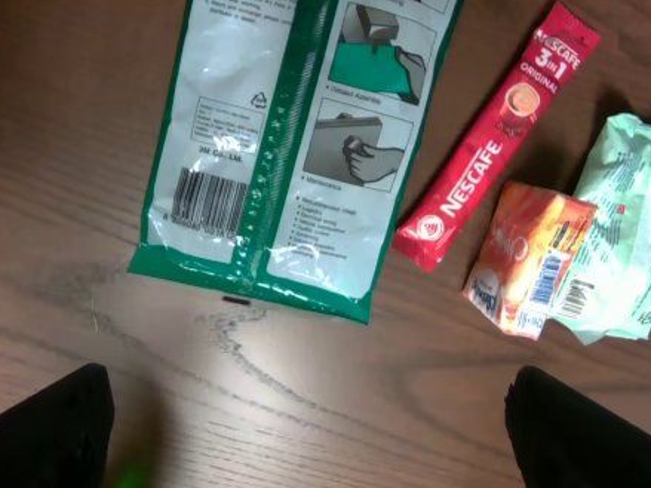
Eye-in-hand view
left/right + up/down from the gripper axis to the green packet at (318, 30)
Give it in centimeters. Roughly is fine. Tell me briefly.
Move the gripper 1cm right and 5cm up.
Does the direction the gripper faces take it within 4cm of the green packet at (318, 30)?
no
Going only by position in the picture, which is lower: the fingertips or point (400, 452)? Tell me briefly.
Point (400, 452) is lower in the picture.
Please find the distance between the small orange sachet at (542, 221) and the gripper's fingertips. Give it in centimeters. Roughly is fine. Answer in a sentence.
Right now, the small orange sachet at (542, 221) is 18cm from the gripper tips.
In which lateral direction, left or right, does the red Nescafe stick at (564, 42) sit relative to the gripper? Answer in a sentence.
Aligning the TCP with the red Nescafe stick at (564, 42) requires a shift to the right.
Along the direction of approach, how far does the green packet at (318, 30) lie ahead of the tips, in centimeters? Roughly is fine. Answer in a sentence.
Depth-wise, along the approach, the green packet at (318, 30) lies in front of the fingers by 18cm.
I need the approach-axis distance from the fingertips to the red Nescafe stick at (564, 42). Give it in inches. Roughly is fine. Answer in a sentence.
The forward offset of the red Nescafe stick at (564, 42) from the gripper's fingertips along the tool axis is 8in.
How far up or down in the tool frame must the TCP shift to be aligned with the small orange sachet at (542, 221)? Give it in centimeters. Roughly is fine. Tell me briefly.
You'd move 3cm down.
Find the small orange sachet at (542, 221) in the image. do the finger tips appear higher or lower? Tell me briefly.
In the image, the finger tips appear lower than the small orange sachet at (542, 221).
